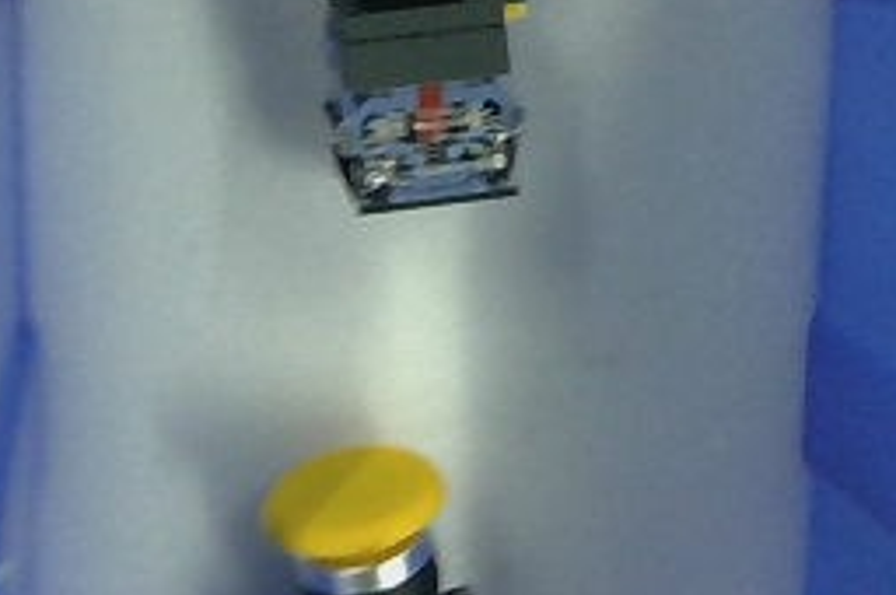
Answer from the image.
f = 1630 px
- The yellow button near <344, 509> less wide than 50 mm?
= Yep
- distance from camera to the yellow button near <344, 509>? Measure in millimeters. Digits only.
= 333
